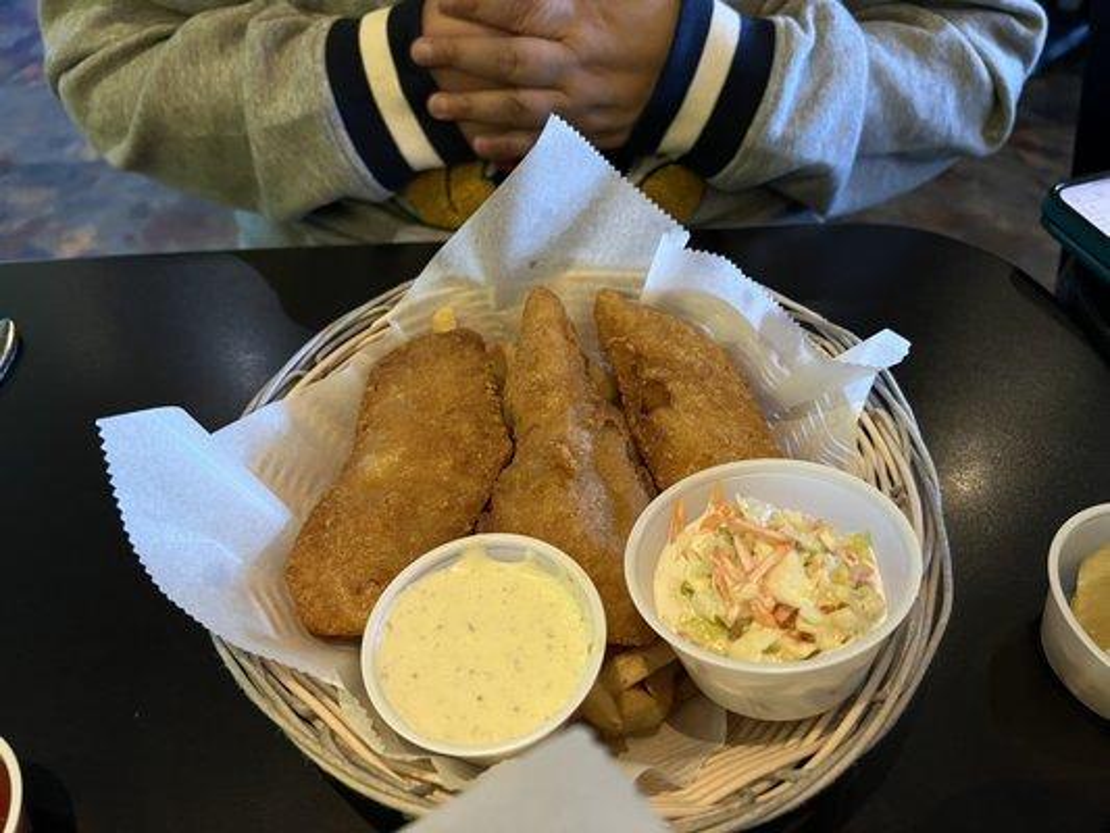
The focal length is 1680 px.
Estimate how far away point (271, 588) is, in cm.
60.3
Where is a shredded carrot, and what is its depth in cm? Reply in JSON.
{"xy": [757, 532], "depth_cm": 56.0}
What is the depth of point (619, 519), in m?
0.601
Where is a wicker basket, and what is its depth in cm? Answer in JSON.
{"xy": [752, 746], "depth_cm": 55.4}
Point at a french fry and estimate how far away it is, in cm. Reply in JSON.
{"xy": [636, 665], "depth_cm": 56.2}
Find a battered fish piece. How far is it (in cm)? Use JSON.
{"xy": [571, 461], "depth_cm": 60.2}
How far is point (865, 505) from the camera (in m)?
0.576
